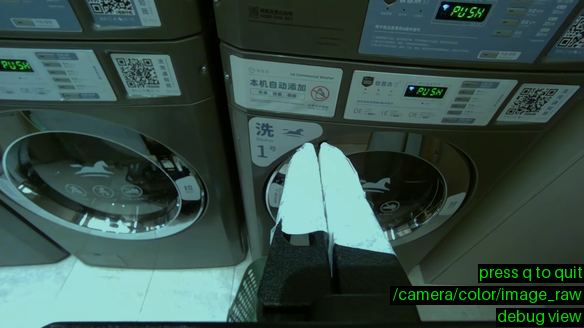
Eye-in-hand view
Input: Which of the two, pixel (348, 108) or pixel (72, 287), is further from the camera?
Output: pixel (72, 287)
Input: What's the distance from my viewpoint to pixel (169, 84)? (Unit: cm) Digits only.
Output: 54.8
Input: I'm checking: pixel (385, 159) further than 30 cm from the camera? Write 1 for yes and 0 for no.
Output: 1
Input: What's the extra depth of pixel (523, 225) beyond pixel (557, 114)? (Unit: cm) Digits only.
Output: 30.8
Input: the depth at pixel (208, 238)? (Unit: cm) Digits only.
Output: 101.8
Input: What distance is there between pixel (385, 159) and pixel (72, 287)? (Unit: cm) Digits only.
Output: 127.4
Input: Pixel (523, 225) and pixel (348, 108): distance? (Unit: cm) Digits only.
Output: 73.9
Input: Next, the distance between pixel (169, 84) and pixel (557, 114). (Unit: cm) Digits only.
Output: 74.5
